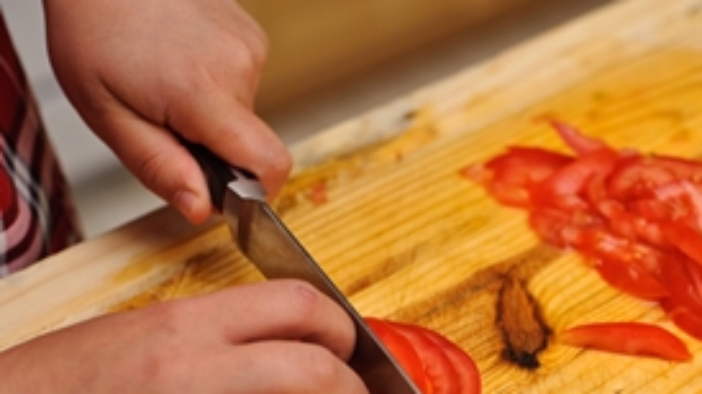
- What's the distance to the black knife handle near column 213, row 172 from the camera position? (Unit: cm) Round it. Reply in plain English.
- The black knife handle near column 213, row 172 appears at a camera distance of 73 cm.
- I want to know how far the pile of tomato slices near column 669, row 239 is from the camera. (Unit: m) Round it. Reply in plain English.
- The pile of tomato slices near column 669, row 239 sits 0.76 m from the camera.
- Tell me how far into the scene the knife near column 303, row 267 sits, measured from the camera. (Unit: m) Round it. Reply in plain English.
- The distance between the lens and the knife near column 303, row 267 is 0.69 m.
